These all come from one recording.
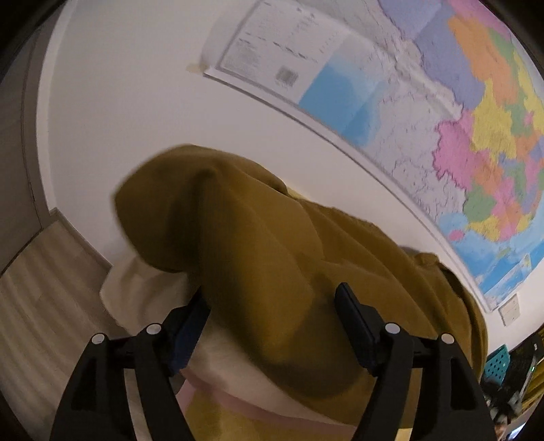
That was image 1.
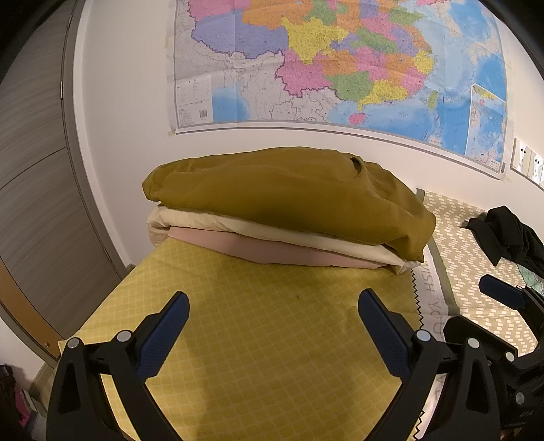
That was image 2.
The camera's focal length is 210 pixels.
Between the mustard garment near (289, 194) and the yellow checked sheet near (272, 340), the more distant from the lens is the mustard garment.
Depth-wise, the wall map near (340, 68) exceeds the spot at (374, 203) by twelve centimetres.
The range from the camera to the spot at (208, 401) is thirteen centimetres.
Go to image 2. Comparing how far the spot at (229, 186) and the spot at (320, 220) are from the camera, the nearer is the spot at (320, 220).
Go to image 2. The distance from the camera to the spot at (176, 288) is twenty-five centimetres.
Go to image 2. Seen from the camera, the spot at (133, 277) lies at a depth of twenty-five centimetres.
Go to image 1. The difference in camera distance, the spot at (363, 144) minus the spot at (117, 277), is twelve centimetres.
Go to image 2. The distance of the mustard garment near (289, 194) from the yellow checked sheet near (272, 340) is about sixteen centimetres.
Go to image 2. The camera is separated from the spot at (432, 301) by twenty centimetres.
